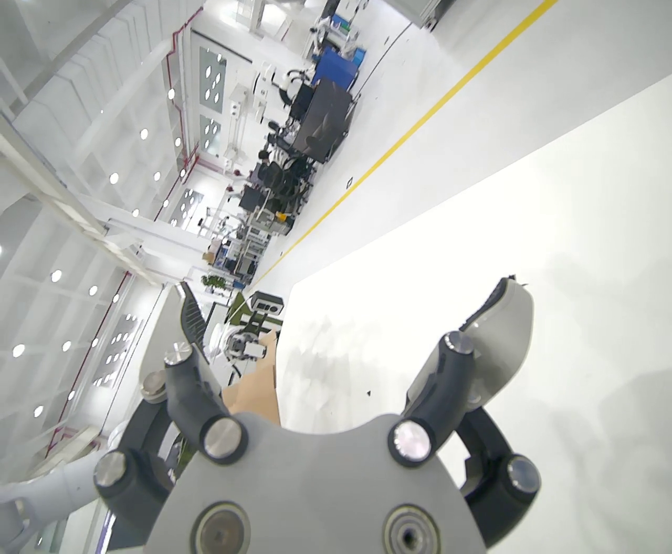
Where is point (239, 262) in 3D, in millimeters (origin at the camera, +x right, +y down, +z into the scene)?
(-2086, -52, 5792)

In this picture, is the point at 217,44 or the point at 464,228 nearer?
the point at 464,228

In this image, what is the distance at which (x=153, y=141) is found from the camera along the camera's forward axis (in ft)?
19.782

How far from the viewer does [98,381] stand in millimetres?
5539

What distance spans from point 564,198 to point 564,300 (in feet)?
0.319

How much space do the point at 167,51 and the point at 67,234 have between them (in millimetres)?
4154

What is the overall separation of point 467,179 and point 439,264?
43.77 inches

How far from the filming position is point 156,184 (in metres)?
6.414

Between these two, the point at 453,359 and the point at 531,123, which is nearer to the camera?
the point at 453,359

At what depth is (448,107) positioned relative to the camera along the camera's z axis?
5.249 ft

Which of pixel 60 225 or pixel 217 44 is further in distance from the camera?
pixel 217 44

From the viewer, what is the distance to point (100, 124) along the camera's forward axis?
4.068 metres

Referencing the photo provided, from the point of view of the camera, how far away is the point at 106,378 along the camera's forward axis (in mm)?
5611

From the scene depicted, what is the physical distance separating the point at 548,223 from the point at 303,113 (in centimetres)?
342.6

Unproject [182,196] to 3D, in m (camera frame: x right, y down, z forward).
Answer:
(-3.909, -1.823, 6.570)

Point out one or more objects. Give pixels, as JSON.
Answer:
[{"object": "carton", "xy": [257, 381]}]

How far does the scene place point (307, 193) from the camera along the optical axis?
13.328ft

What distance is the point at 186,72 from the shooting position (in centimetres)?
577.9
